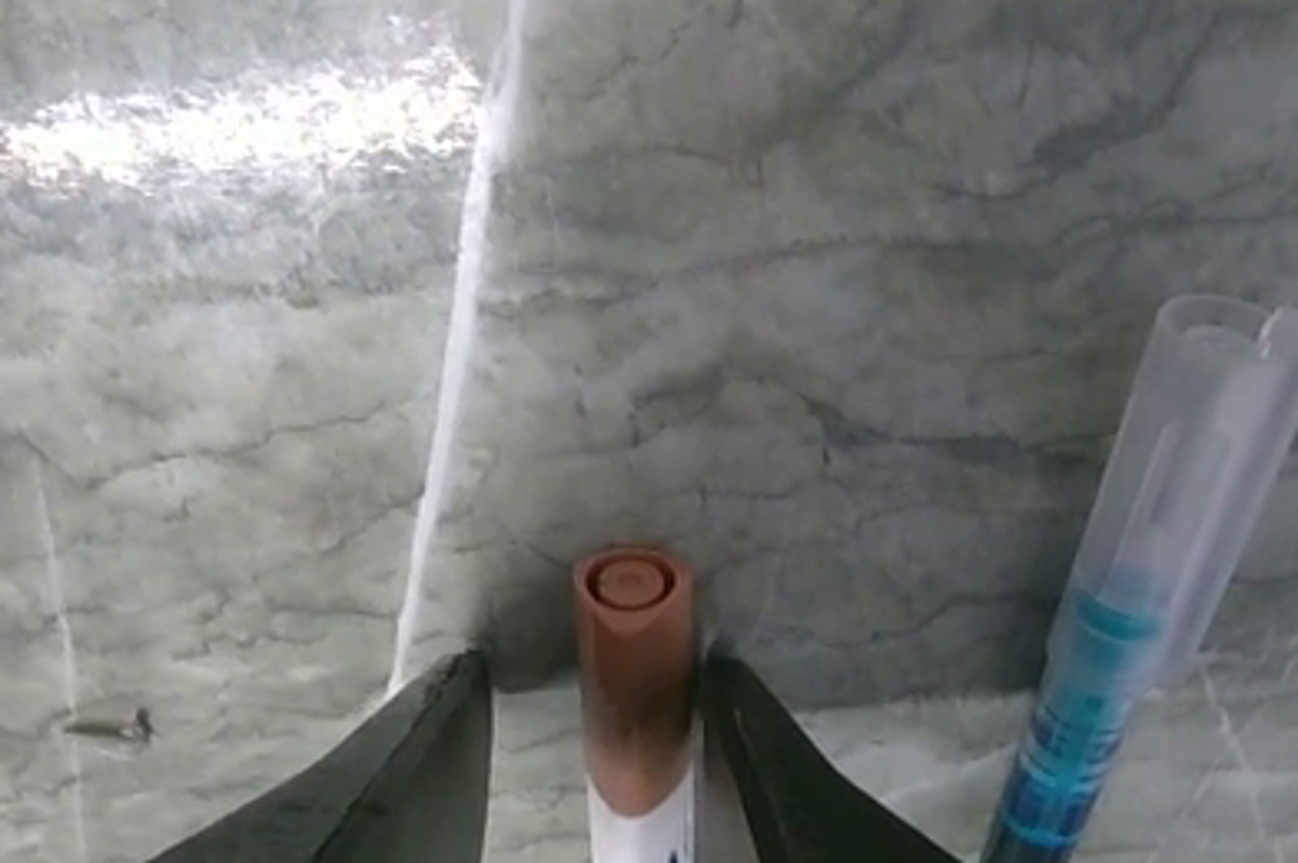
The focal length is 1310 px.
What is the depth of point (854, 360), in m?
0.12
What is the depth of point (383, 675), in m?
0.15
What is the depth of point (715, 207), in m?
0.11
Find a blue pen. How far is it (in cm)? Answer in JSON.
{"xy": [1226, 383], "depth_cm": 10.9}
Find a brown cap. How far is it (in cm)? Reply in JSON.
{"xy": [635, 615], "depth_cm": 13.4}
